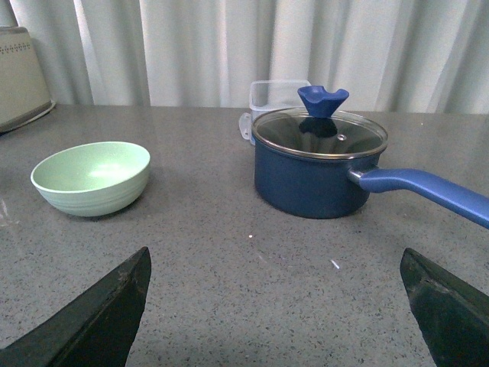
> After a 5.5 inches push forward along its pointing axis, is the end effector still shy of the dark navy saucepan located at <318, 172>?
yes
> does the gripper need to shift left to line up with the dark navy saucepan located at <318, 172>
no
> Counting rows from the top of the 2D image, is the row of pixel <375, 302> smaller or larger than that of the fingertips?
larger
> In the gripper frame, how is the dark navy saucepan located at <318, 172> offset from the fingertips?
right by 2.8 inches; down by 3.3 inches; forward by 8.8 inches
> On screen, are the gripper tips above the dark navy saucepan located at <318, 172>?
no
